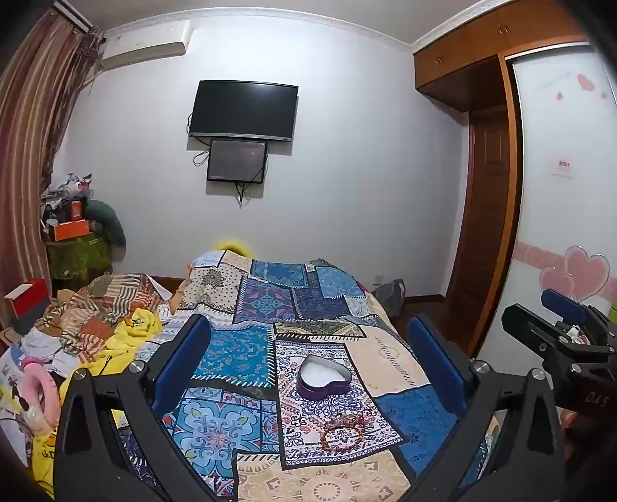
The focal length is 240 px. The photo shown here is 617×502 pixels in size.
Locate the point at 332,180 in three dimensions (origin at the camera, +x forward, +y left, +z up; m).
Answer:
(1.714, -0.178, 0.513)

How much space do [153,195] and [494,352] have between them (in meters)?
2.459

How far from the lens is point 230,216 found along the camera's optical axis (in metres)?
1.618

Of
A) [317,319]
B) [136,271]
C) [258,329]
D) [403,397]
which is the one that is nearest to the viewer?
[403,397]

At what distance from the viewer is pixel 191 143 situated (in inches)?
55.97

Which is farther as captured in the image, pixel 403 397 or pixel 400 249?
pixel 400 249

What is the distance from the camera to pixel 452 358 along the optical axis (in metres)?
0.069

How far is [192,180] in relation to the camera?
4.897 feet

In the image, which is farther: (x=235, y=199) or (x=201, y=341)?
(x=235, y=199)

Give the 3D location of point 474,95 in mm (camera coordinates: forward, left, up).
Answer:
(1346, -1441, 1335)

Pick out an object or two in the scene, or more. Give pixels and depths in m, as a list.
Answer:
- yellow garment [127,340]: 0.488 m
- bed [339,309]: 0.878 m
- patchwork quilt [266,301]: 0.813 m
- open purple heart-shaped tin [324,377]: 0.397 m

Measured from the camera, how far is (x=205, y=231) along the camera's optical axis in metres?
1.600

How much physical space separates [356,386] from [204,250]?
1526mm

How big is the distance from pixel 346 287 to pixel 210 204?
1.135 meters

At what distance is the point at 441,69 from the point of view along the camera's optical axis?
125.6cm

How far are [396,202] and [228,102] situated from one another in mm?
1528

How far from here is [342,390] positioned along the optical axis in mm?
371

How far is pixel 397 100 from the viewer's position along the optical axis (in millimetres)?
1651
